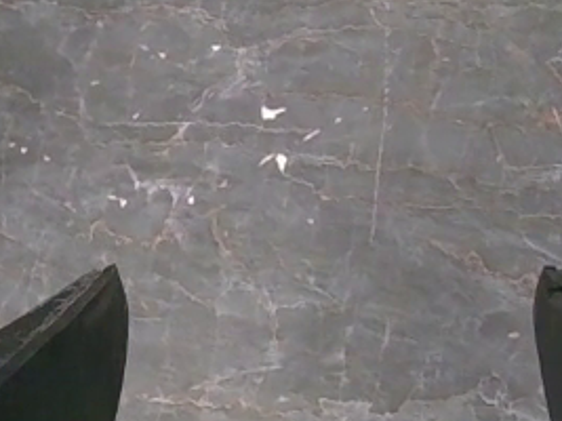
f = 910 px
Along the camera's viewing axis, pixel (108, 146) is 0.418 m out.
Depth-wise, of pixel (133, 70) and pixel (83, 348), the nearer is pixel (83, 348).
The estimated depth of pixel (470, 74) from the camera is 0.386 m.
